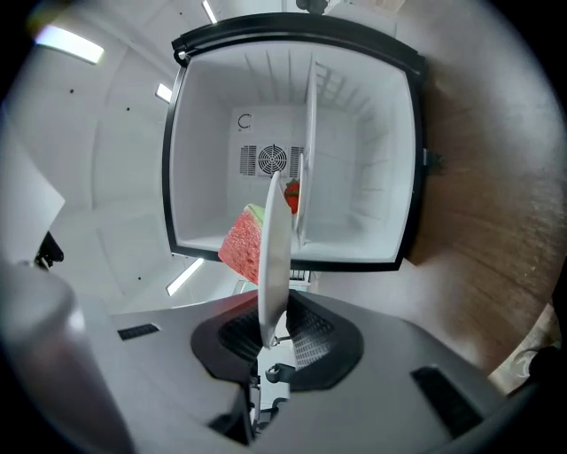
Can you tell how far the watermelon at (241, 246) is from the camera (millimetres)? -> 119
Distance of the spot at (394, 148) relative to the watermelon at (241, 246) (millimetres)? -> 318
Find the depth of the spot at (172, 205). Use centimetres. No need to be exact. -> 20
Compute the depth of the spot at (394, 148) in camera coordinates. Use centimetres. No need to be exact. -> 19
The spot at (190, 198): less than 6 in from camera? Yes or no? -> No
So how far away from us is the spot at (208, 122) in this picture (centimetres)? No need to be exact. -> 25
